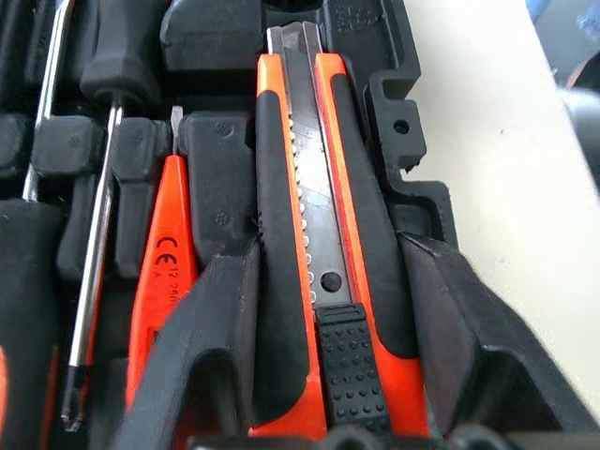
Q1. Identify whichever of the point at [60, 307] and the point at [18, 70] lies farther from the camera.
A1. point at [18, 70]

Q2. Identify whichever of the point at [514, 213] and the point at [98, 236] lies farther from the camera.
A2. point at [514, 213]

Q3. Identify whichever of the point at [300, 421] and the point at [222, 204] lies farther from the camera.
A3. point at [222, 204]

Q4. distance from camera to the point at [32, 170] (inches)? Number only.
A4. 4.2

